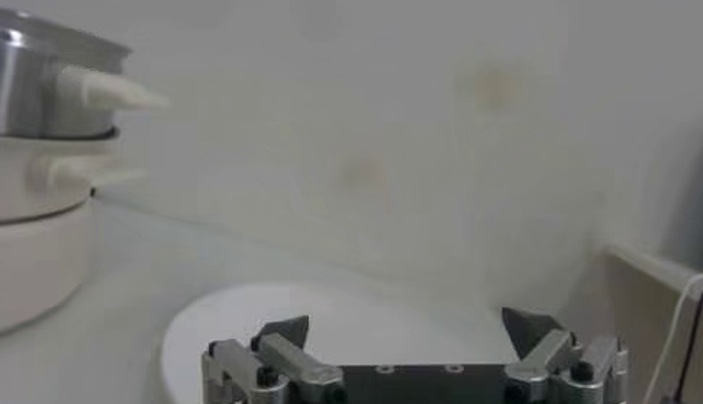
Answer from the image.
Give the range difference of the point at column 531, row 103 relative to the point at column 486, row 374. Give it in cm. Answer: 52.4 centimeters
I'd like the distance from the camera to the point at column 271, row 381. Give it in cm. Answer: 15.0 centimeters
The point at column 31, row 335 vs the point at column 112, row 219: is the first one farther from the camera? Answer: no
